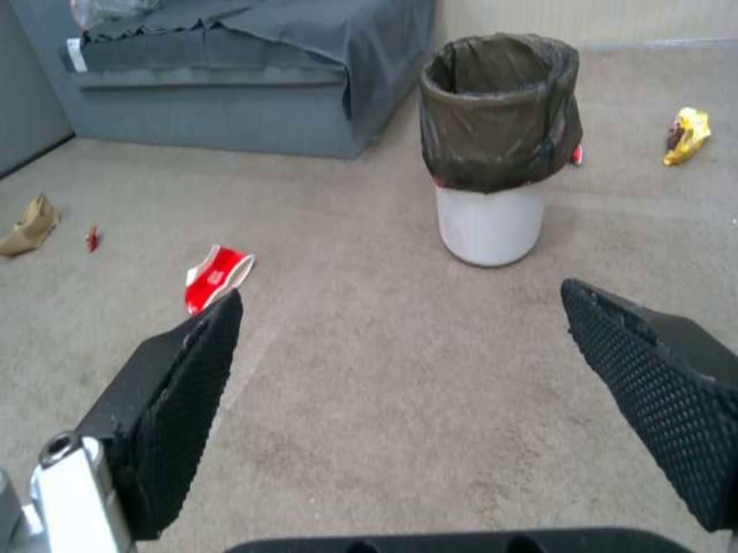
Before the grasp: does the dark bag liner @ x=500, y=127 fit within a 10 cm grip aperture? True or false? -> false
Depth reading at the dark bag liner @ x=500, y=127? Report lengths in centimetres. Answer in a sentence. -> Relative to the camera, the dark bag liner @ x=500, y=127 sits at a depth of 56.4 cm.
